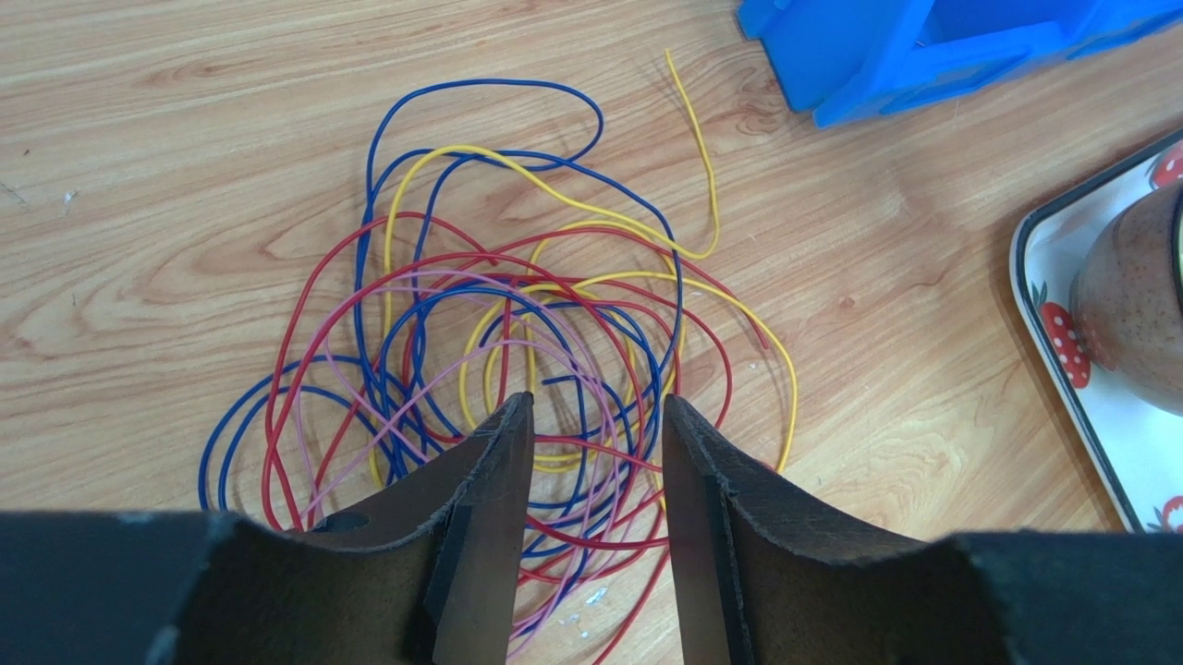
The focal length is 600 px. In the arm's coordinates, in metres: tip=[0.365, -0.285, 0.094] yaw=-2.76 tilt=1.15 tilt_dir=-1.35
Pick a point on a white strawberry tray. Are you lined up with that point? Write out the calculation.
White strawberry tray: at (1131, 432)
Where the gripper would land if lowered straight down: (526, 439)
Offset right in the image: about 0.346 m
Offset up in the image: about 0.014 m
Image right, in the arm's axes = (cos(yaw), sin(yaw)) = (cos(-2.76), sin(-2.76)) = (-0.928, -0.372)
Image up, in the arm's axes = (-sin(yaw), cos(yaw)) = (0.372, -0.928)
Move = offset right * image right + offset up * image up = 0.346 * (-0.928, -0.372) + 0.014 * (0.372, -0.928) = (-0.316, -0.142) m
New position = tip + move = (0.365, -0.285) + (-0.316, -0.142) = (0.049, -0.427) m
Distance to move = sqrt((-0.316)^2 + (-0.142)^2) = 0.346 m
Lined up (within 0.02 m)? 0.346 >= 0.02, so no
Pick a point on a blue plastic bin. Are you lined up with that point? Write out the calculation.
Blue plastic bin: at (869, 56)
Where the gripper would land if lowered straight down: (526, 439)
Offset right in the image: about 0.118 m
Offset up in the image: about 0.149 m
Image right, in the arm's axes = (cos(yaw), sin(yaw)) = (cos(-2.76), sin(-2.76)) = (-0.928, -0.372)
Image up, in the arm's axes = (-sin(yaw), cos(yaw)) = (0.372, -0.928)
Move = offset right * image right + offset up * image up = 0.118 * (-0.928, -0.372) + 0.149 * (0.372, -0.928) = (-0.054, -0.182) m
New position = tip + move = (0.365, -0.285) + (-0.054, -0.182) = (0.311, -0.467) m
Distance to move = sqrt((-0.054)^2 + (-0.182)^2) = 0.190 m
Lined up (within 0.02 m)? 0.190 >= 0.02, so no
